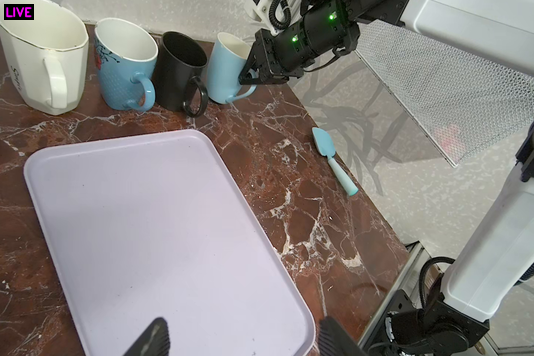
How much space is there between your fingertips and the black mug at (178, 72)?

40.4 cm

